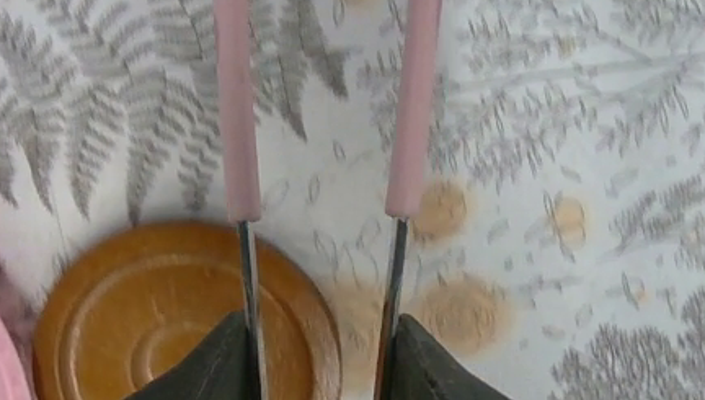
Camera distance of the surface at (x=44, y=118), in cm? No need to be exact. 24 centimeters.
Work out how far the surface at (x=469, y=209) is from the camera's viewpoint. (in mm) 243 millimeters.
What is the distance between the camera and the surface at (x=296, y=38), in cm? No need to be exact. 23 centimeters.
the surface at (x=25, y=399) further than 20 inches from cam No.
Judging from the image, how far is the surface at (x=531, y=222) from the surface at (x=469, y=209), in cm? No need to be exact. 2 centimeters.
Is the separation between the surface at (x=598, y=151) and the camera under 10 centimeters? No.
